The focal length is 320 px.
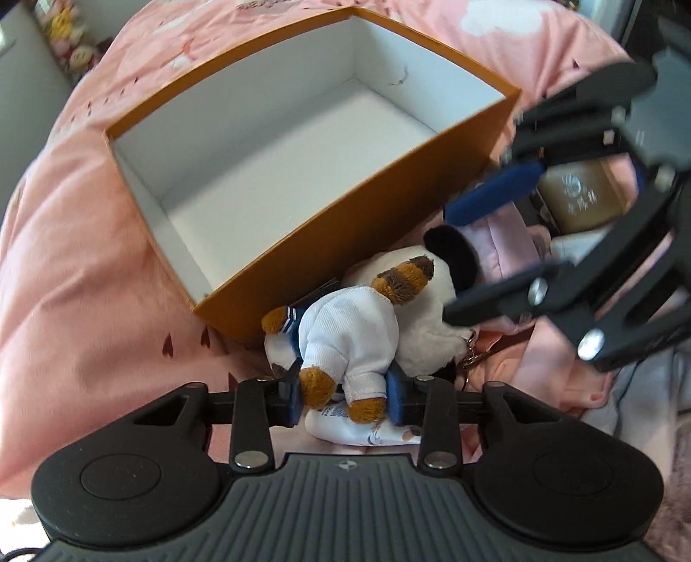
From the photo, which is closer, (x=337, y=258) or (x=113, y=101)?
(x=337, y=258)

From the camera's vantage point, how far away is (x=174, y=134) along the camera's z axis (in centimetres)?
24.9

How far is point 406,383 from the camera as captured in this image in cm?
10.6

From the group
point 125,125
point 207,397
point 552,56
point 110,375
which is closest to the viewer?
point 207,397

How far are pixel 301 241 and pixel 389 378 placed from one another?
7.8cm

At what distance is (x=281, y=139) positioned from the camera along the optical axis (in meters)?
0.318

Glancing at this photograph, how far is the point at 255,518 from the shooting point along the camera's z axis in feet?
0.136

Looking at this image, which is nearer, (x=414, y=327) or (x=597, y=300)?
(x=597, y=300)

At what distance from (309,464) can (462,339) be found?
0.123 m

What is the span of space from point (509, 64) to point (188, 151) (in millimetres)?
379

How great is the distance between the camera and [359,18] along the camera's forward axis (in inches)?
10.24

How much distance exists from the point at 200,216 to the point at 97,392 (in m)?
0.205

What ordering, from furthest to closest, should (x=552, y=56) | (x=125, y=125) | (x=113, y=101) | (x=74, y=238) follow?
1. (x=113, y=101)
2. (x=552, y=56)
3. (x=125, y=125)
4. (x=74, y=238)

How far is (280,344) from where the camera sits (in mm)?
164

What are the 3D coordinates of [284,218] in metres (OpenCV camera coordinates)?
(-0.056, -0.062, 0.282)

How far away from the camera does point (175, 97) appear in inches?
8.55

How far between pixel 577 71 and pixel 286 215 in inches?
14.79

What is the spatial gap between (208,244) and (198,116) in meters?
0.128

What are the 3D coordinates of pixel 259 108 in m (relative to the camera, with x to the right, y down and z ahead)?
(-0.094, -0.193, 0.299)

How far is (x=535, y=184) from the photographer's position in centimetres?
12.8

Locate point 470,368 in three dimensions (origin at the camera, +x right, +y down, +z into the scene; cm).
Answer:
(7.7, 5.1, 18.5)

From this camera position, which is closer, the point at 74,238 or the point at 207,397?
the point at 207,397

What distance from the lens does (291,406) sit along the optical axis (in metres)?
0.095
